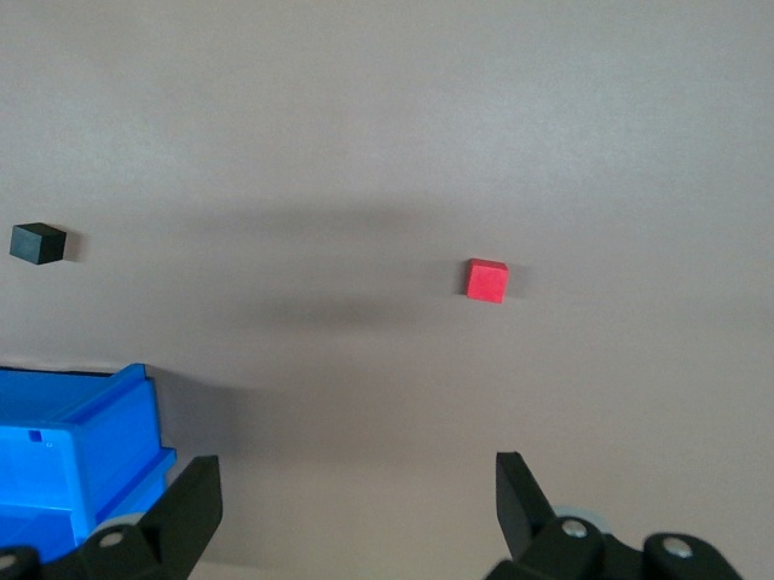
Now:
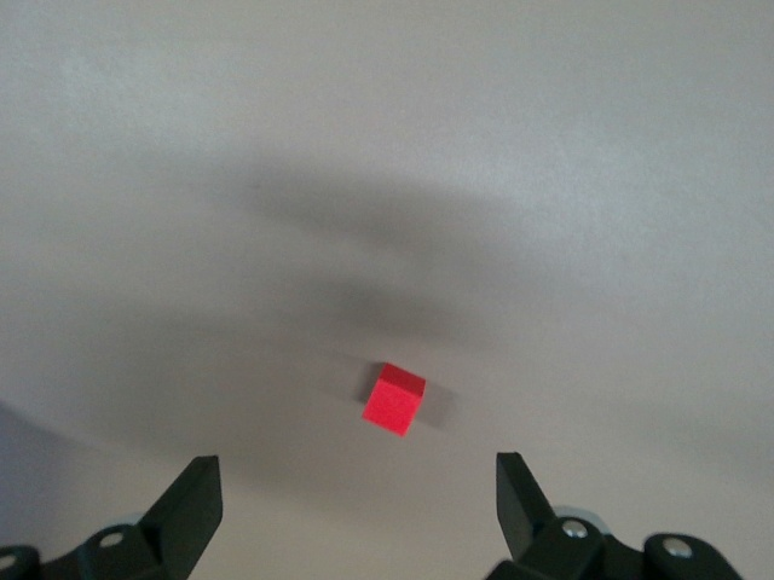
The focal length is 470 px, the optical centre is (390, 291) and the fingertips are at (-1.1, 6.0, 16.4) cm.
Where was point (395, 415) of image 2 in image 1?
[491, 288]
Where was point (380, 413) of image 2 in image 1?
[480, 290]
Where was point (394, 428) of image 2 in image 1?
[493, 298]
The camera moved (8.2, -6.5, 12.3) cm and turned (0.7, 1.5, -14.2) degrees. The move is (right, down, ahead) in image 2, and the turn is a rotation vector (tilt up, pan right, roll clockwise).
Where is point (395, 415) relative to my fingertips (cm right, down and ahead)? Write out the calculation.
In image 1: (491, 288)
Lens distortion: small
With the camera's turn undone = (491, 288) rotated by (-0.7, -1.5, 14.2) degrees = (475, 317)
Disparity in y = 317 - 415 = -98 px
Pixels from centre = 317 - 291 = 26 px
Depth = (focal length * move down - pixels from centre * move ahead) / disparity = (470 * (-6.5) - 26 * 12.3) / (-98) = (-3055 - 319.8) / (-98) = -3374.8 / (-98) = 34.4 cm
Right of the camera = (x - centre x) * depth / focal length = (395 - 390) * 34.4 / 470 = 0.4 cm
Down from the camera = (y - centre y) * depth / focal length = (415 - 291) * 34.4 / 470 = 9.1 cm
From the fingertips = (right, down, depth) - fingertips = (0.4, 9.1, 34.4) - (-1.1, 6.0, 16.4) = (1.5, 3.1, 18.0) cm
Would closing now pinch that exact spot? no
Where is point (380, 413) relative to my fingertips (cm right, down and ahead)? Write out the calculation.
In image 1: (480, 290)
Lens distortion: small
With the camera's turn undone = (480, 290) rotated by (-0.7, -1.5, 14.2) degrees = (464, 316)
Disparity in y = 316 - 413 = -97 px
Pixels from centre = 316 - 291 = 25 px
Depth = (focal length * move down - pixels from centre * move ahead) / disparity = (470 * (-6.5) - 25 * 12.3) / (-97) = (-3055 - 307.5) / (-97) = -3362.5 / (-97) = 34.7 cm
Right of the camera = (x - centre x) * depth / focal length = (380 - 390) * 34.7 / 470 = -0.7 cm
Down from the camera = (y - centre y) * depth / focal length = (413 - 291) * 34.7 / 470 = 9.0 cm
From the fingertips = (right, down, depth) - fingertips = (-0.7, 9.0, 34.7) - (-1.1, 6.0, 16.4) = (0.4, 3.0, 18.3) cm
Would closing now pinch that exact spot? no
